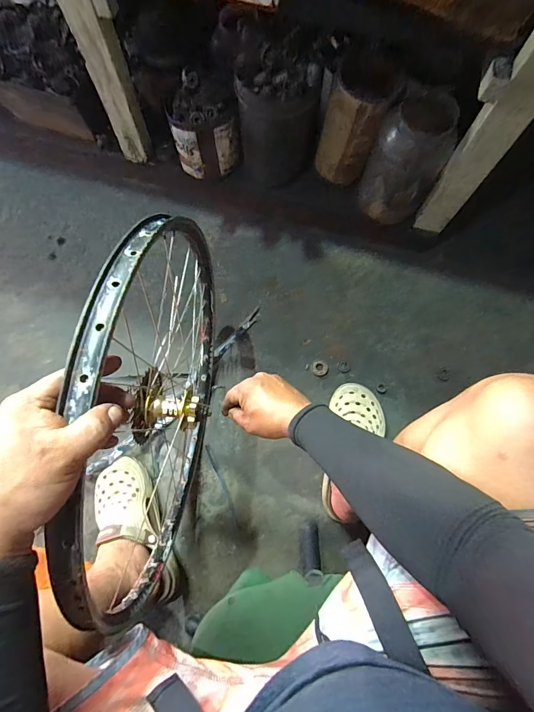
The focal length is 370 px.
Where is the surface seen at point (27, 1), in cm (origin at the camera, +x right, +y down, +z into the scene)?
(-52.6, -77.9, 82.1)

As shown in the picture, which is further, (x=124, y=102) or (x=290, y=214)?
(x=290, y=214)

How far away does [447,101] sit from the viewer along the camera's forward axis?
65.8 cm

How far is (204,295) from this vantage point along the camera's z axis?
750 mm

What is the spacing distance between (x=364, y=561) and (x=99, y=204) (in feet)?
3.375

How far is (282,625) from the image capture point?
0.495m

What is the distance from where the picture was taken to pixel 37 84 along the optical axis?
0.801m

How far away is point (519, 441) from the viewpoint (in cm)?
35.4

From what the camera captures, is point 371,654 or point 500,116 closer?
point 371,654

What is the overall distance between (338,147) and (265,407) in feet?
2.045

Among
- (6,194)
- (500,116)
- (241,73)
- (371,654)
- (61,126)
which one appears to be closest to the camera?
(371,654)

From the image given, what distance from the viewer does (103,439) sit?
0.295 meters

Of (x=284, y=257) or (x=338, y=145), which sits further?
(x=284, y=257)

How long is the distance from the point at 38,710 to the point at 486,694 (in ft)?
1.196

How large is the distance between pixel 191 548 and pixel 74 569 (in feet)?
1.724

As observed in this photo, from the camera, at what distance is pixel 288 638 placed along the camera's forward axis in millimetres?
487

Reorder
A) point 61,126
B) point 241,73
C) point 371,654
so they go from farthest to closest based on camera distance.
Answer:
point 61,126
point 241,73
point 371,654

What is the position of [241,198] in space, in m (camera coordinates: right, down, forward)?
(-0.065, -0.402, 0.950)

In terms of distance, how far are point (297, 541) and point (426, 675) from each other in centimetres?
48.0

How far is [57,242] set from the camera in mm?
967

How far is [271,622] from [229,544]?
31.7 cm

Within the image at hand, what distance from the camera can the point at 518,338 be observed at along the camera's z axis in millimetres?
883

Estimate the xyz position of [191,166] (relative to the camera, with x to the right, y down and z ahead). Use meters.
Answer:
(-0.179, -0.447, 0.882)
